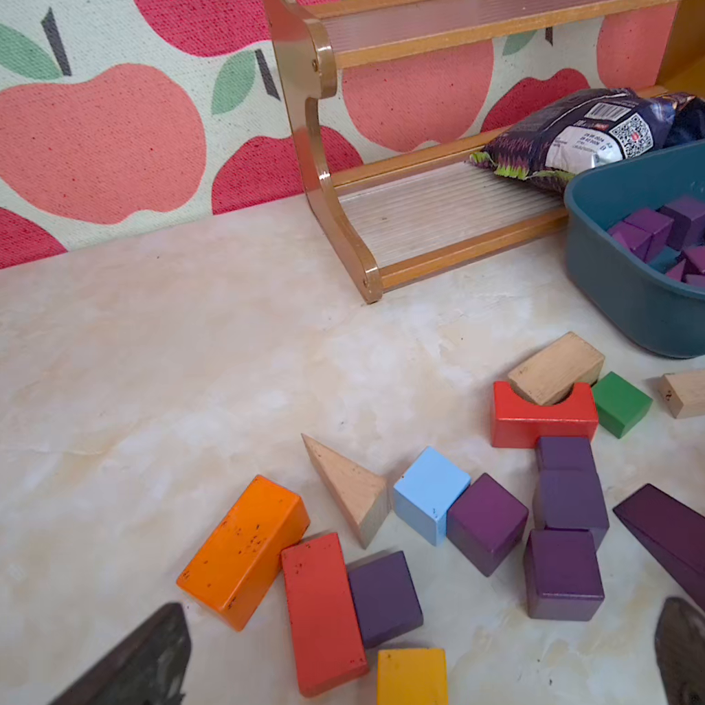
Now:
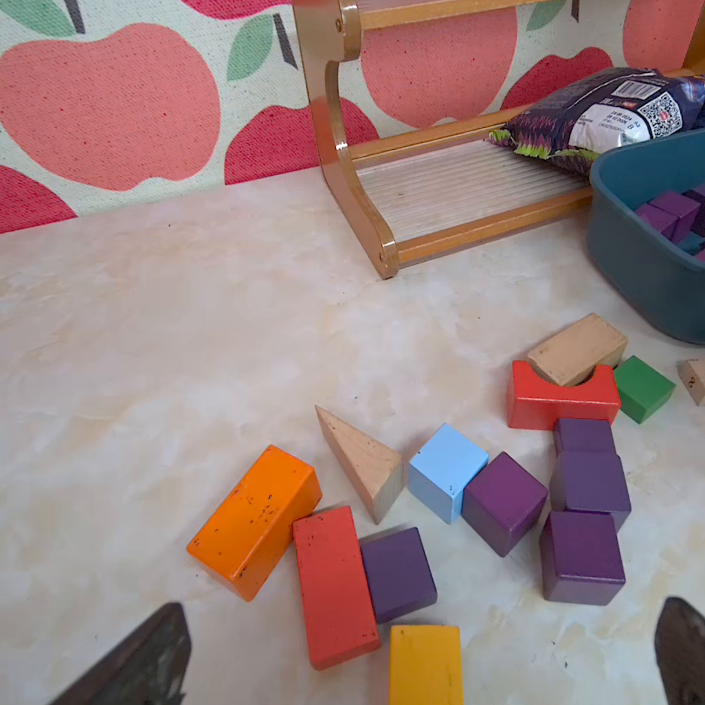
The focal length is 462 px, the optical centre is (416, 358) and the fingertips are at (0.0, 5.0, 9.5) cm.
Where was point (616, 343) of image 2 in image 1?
[594, 361]
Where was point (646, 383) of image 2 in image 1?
[624, 398]
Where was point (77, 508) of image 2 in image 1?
[69, 544]
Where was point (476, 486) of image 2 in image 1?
[459, 508]
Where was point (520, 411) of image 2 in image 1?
[502, 431]
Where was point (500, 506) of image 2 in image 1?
[482, 527]
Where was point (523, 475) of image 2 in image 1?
[504, 496]
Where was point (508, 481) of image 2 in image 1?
[489, 502]
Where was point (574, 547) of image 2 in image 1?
[554, 565]
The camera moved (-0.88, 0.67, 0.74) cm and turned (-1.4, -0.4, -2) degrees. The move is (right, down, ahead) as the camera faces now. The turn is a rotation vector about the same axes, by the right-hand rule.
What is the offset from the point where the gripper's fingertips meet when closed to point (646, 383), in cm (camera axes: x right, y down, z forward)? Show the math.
In image 1: (624, 398)
Lens distortion: small
Corrected for the turn = (624, 398) rotated by (1.4, 0.4, 2) degrees = (626, 394)
Shift in x = 626 - 646 = -20 px
Pixels from centre = 626 - 416 = 210 px
Depth = (focal length * move right - pixels from centre * move ahead) / shift = (462 * (-0.88) - 210 * 0.74) / (-20) = (-406.56 - 155.4) / (-20) = -561.96 / (-20) = 28.1 cm
Right of the camera ~ 14.1 cm
Down from the camera ~ 1.4 cm
Offset = (right, down, depth) - fingertips = (14.1, 1.4, 28.1) - (0.0, 5.0, 9.5) = (14.1, -3.6, 18.6) cm
Between the fingers? no
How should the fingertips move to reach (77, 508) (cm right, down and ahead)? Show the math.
In image 1: (69, 544)
Lens distortion: small, but non-square pixels can throw off triangulation
Depth ~ 25.3 cm
Right of the camera ~ -18.5 cm
Down from the camera ~ 7.7 cm
Offset = (right, down, depth) - fingertips = (-18.5, 7.7, 25.3) - (0.0, 5.0, 9.5) = (-18.5, 2.7, 15.8) cm
Between the fingers? no
